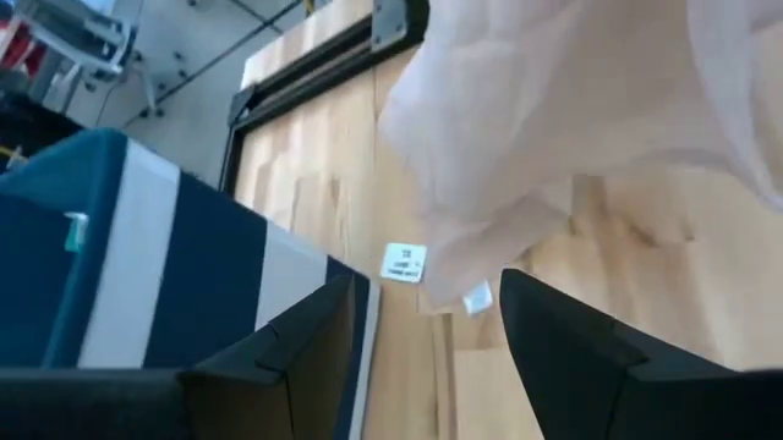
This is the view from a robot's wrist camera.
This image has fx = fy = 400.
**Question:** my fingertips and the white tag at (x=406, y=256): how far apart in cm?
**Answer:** Roughly 27.2 cm.

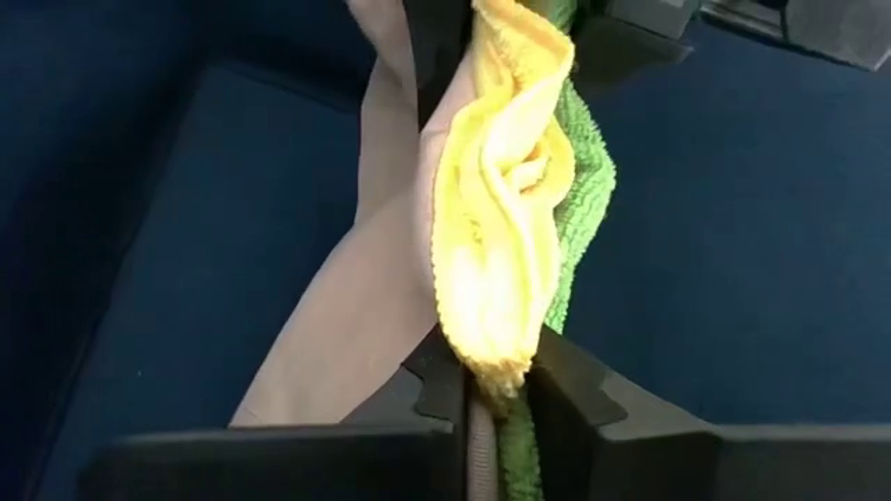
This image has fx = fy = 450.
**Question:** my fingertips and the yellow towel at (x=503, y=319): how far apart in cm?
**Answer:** Roughly 2.4 cm.

